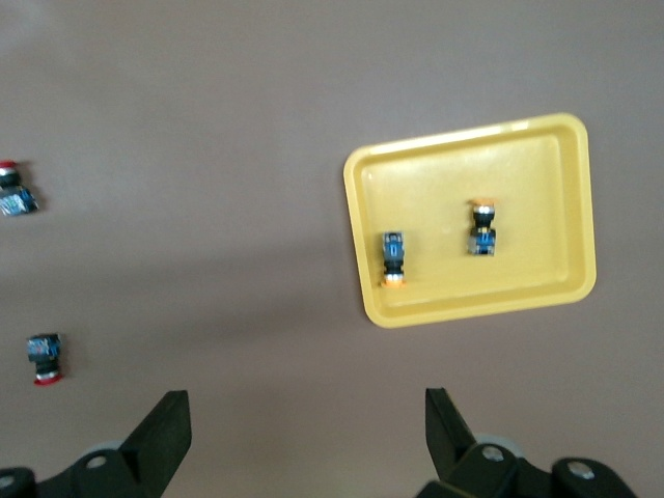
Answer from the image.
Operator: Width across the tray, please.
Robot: 0.338 metres.
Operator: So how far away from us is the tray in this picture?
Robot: 0.554 metres.
